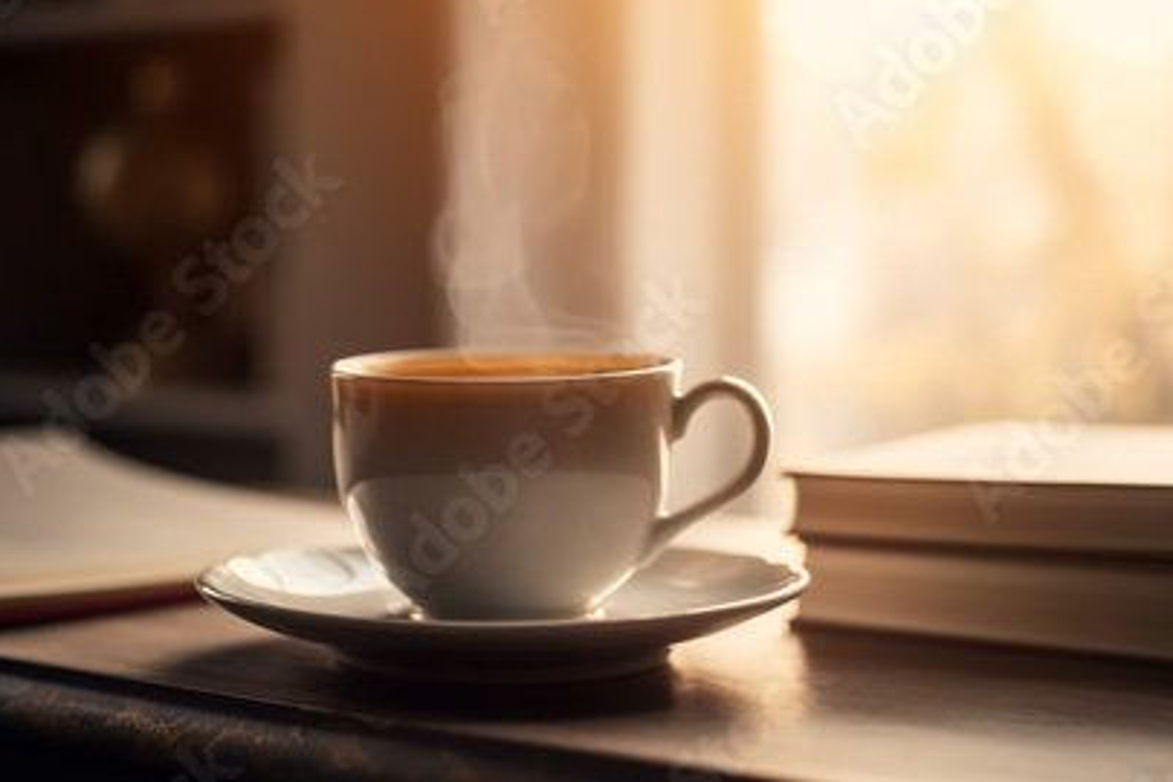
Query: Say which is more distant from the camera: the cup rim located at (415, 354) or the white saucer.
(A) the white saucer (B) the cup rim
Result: (B) the cup rim
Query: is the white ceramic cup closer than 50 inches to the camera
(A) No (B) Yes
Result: (B) Yes
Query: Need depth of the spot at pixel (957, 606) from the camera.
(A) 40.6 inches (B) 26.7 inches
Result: (B) 26.7 inches
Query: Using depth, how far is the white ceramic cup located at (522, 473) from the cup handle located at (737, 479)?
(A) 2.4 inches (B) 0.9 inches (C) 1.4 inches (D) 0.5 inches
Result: (A) 2.4 inches
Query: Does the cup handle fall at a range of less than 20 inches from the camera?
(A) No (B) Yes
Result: (A) No
